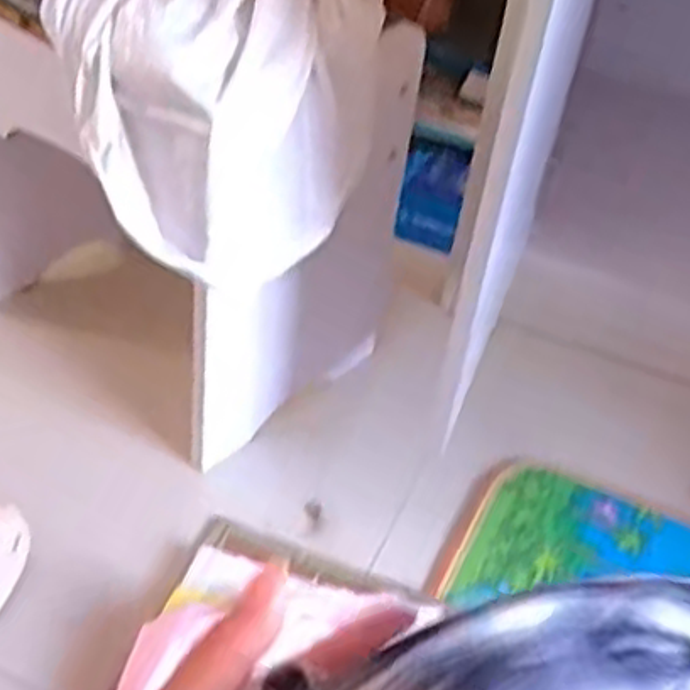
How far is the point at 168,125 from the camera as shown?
0.731 meters

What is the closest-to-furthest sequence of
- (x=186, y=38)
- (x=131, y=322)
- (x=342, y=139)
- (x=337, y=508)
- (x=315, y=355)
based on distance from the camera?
(x=186, y=38) < (x=342, y=139) < (x=337, y=508) < (x=315, y=355) < (x=131, y=322)

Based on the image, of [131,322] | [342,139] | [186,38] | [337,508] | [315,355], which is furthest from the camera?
[131,322]

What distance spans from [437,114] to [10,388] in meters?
0.641

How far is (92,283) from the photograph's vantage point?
3.657 ft

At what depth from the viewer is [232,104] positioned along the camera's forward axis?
2.324ft

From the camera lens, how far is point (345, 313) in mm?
1015

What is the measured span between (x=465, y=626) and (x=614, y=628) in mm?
47

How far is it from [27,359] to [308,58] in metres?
0.536

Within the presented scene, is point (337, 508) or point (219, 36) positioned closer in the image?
point (219, 36)

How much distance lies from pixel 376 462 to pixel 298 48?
1.263ft

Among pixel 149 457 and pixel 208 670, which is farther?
pixel 149 457

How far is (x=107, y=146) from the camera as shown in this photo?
74.6 centimetres

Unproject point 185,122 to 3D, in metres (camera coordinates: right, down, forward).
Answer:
(-0.115, -0.159, 0.714)

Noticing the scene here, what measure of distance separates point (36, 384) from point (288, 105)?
540 millimetres

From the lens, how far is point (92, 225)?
1091 millimetres

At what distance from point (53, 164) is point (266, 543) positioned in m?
0.466

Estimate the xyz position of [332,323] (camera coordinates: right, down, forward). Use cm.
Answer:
(-1.3, -2.1, 101.2)

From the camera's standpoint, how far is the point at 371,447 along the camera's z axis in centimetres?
93.2

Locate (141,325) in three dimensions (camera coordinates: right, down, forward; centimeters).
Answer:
(-23.9, -2.3, 115.5)

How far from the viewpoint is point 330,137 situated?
773mm

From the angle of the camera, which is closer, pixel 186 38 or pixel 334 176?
pixel 186 38

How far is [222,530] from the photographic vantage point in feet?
2.824
